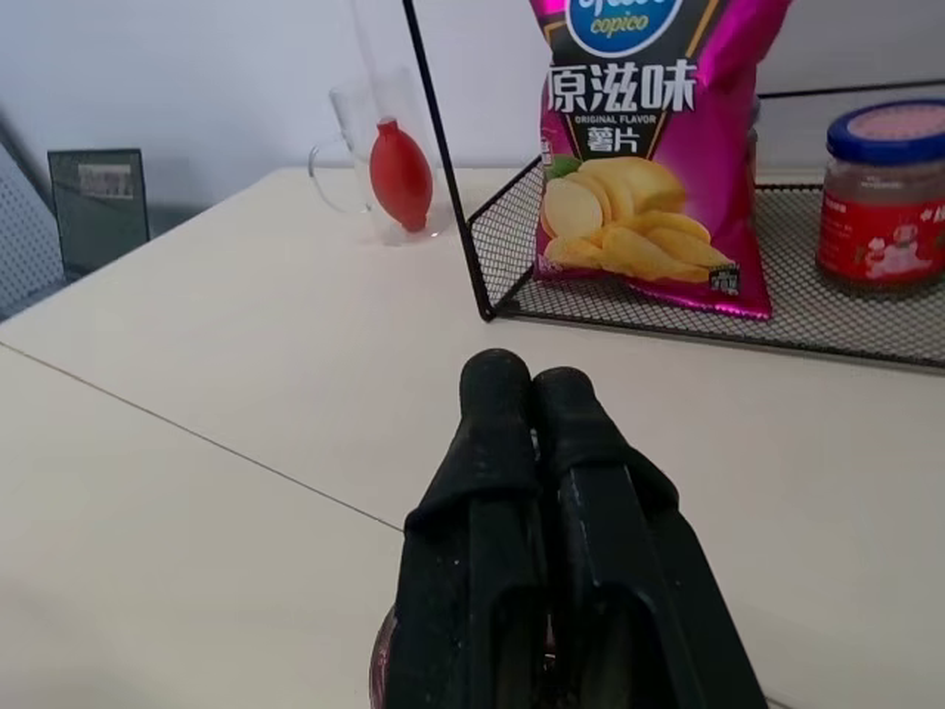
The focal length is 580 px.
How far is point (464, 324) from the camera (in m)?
0.366
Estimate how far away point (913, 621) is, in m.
0.176
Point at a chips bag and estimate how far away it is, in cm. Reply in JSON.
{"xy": [650, 148], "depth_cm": 26.8}
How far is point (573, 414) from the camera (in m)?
0.083
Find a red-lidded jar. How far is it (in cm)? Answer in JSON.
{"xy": [886, 194], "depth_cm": 26.2}
